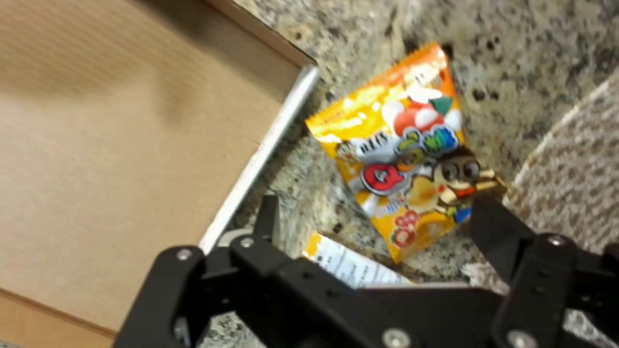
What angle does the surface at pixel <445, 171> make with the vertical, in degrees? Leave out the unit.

71

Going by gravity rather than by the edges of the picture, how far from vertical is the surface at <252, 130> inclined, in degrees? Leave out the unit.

89

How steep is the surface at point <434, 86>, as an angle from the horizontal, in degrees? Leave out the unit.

25

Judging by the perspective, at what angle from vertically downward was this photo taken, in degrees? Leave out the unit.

16

